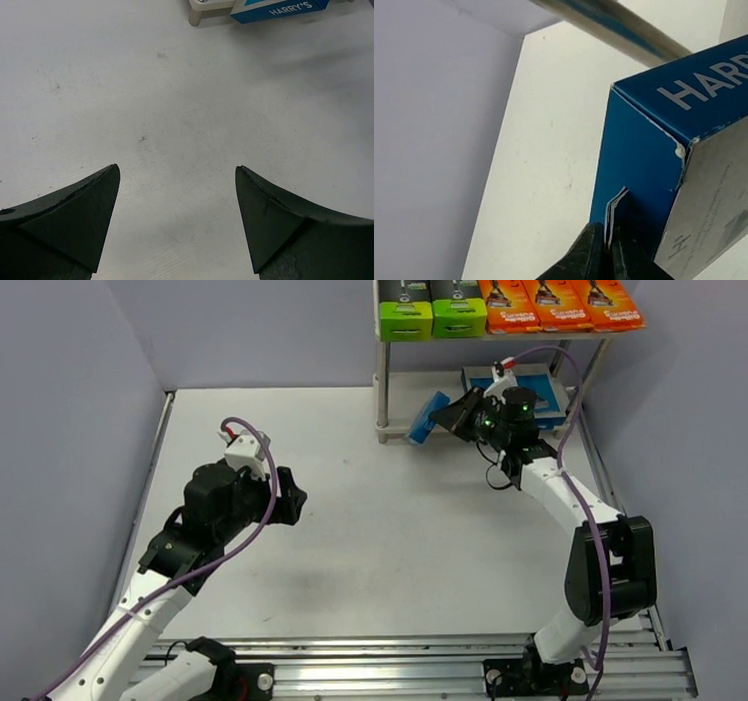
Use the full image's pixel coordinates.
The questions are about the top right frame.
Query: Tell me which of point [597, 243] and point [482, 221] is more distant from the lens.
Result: Point [482, 221] sits farther back.
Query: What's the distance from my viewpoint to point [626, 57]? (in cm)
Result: 56.4 centimetres from the camera.
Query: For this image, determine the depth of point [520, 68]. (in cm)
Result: 84.9 centimetres from the camera.
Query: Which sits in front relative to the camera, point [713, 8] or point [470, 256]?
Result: Going with point [713, 8].
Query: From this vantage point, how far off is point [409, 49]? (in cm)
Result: 80.1 centimetres, roughly.
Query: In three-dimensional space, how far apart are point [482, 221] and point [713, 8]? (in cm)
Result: About 55.4 centimetres, straight-line.
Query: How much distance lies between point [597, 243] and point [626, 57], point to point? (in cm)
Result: 47.5 centimetres
